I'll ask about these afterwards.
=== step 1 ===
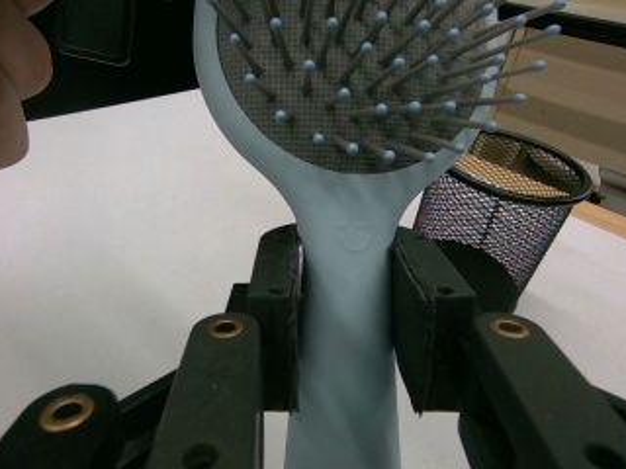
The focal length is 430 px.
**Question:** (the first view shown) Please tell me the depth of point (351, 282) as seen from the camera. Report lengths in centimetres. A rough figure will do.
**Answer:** ~9 centimeters

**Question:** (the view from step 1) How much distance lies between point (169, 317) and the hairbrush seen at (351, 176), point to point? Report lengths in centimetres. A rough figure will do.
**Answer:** ~19 centimeters

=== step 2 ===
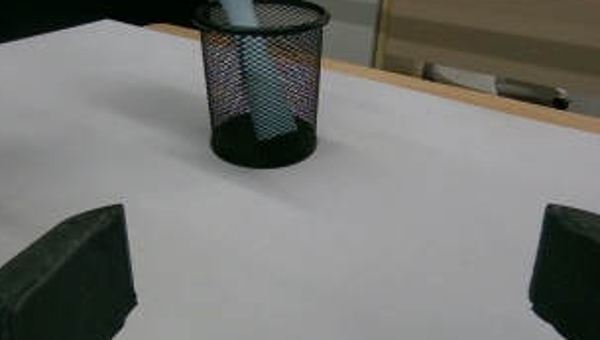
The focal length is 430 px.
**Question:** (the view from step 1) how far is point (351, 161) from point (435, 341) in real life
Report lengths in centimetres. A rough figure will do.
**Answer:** ~4 centimeters

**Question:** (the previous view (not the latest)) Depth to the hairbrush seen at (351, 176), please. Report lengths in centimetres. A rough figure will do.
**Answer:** ~9 centimeters

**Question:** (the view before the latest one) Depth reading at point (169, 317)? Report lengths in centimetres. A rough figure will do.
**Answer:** ~25 centimeters

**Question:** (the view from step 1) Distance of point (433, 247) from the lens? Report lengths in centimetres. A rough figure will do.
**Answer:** ~9 centimeters

